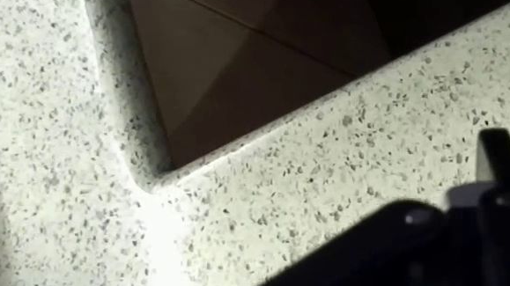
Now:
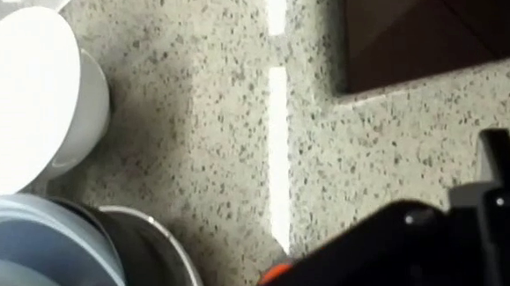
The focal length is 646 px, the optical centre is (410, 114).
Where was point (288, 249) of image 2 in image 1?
out of view
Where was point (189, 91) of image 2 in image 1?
[2, 209]
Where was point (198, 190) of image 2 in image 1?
out of view
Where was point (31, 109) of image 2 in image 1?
out of view
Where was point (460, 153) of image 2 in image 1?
[290, 205]
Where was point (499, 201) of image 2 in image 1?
on the gripper
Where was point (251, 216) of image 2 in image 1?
out of view
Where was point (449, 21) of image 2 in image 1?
[281, 58]
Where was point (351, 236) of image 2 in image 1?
on the gripper
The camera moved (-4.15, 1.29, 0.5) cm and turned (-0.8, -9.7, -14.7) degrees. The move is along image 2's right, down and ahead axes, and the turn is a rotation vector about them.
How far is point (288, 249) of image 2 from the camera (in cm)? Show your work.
In image 1: out of view, so can't triangulate
Depth ≈ 38.1 cm
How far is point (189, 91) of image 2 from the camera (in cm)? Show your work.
In image 1: (2, 209)
Lens distortion: small
Without the rotation = (2, 209) rotated by (0.8, 9.7, 14.7) degrees = (132, 108)
Parallax in x = 132 − 189 = -57 px
Pixels from centre = 132 − 410 = -278 px
Depth = (focal length × move right − pixels from centre × move ahead) ÷ parallax = (646 × (-4.15) − (-278) × 0.5) ÷ (-57) = (-2680.9 − (-139)) ÷ (-57) = -2541.9 ÷ (-57) = 44.6 cm
